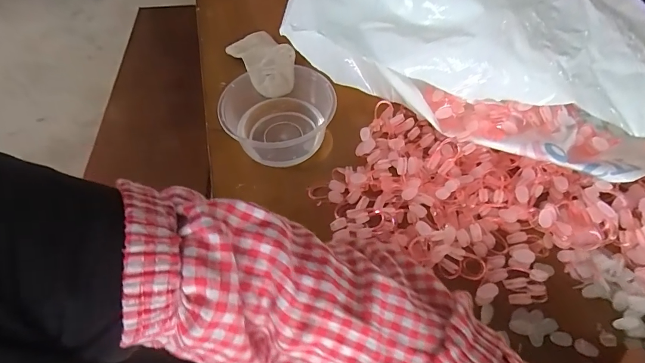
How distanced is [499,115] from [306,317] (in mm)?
297

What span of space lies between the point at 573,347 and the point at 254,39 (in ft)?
1.600

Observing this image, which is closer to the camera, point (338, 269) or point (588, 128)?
point (338, 269)

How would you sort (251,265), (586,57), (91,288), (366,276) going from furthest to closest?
(586,57) → (366,276) → (251,265) → (91,288)

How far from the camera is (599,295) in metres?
0.325

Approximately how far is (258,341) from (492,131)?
0.298 meters

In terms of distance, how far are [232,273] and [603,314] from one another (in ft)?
1.039

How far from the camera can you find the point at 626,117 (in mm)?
380

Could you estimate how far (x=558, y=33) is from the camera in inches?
14.75

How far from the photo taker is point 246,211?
0.730 feet

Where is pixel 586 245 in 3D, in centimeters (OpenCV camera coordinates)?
(23.9, 5.7, 34.2)

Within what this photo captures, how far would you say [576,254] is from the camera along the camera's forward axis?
33.8cm

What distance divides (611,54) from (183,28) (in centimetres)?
95.0

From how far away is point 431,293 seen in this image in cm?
26.1

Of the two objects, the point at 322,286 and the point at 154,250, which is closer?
the point at 154,250

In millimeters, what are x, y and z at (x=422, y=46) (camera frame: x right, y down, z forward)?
(91, -122, 342)

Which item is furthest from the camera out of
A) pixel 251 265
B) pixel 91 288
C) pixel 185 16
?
pixel 185 16

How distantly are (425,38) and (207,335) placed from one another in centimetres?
29.9

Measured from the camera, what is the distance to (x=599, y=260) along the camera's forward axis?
0.334 m

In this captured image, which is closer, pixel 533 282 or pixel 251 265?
pixel 251 265

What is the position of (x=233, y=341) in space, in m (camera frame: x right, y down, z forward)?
(-0.045, 0.082, 0.194)

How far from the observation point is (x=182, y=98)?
887mm

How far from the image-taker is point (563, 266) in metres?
0.339
